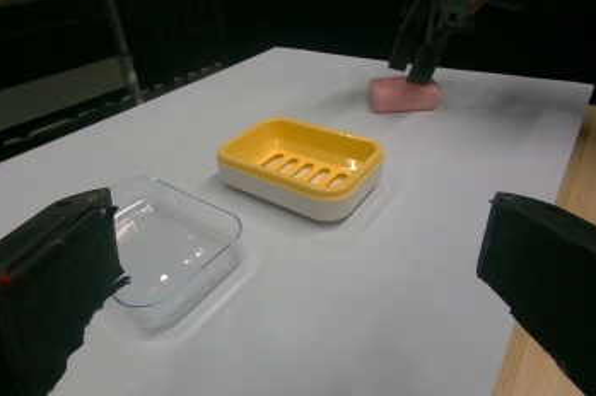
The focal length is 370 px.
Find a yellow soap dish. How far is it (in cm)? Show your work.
Location: (301, 164)
Edges: (221, 148), (373, 187)
Size in the image = √((373 - 221)² + (187 - 148)²) = 157 px
Real size ≈ 13.6 cm
Depth = focal length × real size / size in the image = 370 × 13.6 / 157 = 32.1 cm
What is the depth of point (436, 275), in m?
0.241
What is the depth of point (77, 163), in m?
0.411
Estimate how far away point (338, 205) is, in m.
0.275
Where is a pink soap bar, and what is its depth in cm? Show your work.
Location: (397, 94)
Edges: (369, 94), (441, 94)
Size in the image = 441 - 369 = 72 px
Real size ≈ 8.2 cm
Depth = focal length × real size / size in the image = 370 × 8.2 / 72 = 42.1 cm
